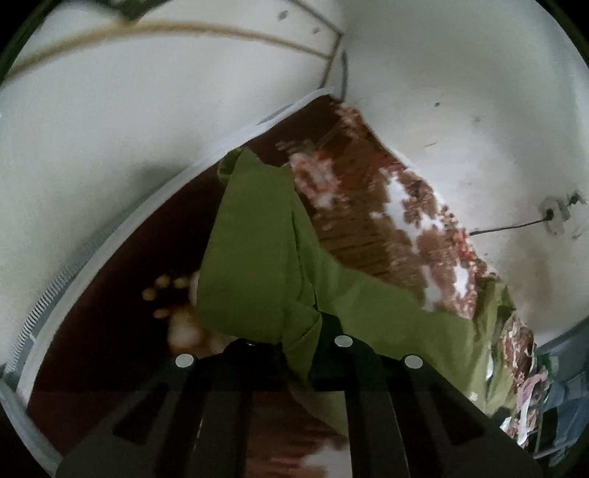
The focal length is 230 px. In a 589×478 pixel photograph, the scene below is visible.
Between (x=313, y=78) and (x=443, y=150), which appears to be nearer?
(x=313, y=78)

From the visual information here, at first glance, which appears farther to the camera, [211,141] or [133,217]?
[211,141]

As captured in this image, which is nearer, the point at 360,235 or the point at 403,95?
the point at 360,235

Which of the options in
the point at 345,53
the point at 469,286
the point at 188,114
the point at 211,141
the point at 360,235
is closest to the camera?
the point at 188,114

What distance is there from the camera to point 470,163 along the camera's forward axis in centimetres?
51.1

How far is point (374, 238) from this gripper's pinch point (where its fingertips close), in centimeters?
30.0

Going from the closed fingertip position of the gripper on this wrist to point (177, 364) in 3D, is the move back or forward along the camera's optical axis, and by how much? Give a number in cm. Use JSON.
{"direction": "back", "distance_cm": 6.6}

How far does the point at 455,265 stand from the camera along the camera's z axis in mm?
552

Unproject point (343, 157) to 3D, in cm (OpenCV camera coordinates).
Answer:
(9.3, -17.4, 43.1)

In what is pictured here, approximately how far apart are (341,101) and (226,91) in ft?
1.349

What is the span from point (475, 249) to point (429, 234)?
0.373 meters

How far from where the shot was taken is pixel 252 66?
235 mm

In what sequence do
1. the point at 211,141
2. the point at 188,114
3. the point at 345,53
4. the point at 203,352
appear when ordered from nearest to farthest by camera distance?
the point at 203,352 < the point at 188,114 < the point at 211,141 < the point at 345,53

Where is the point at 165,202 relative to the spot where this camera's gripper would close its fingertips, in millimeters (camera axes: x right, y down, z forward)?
(-141, -77, 77)

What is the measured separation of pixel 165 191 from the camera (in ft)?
0.694

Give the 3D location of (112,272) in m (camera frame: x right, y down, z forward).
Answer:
(-0.162, 0.026, 0.145)

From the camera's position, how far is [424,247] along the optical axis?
1.626 ft

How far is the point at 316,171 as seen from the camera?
369mm

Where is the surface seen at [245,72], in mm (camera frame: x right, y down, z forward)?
(-70, -228, 232)

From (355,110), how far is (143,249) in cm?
59.8

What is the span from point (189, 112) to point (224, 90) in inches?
2.40

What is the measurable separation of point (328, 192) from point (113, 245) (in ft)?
1.034

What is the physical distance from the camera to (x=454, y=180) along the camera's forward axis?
22.59 inches

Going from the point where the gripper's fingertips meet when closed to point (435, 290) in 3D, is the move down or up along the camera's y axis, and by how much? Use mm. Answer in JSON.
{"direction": "down", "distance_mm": 80}

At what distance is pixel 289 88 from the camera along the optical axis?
1.208ft

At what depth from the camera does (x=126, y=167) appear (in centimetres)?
15.4

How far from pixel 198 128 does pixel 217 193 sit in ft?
0.282
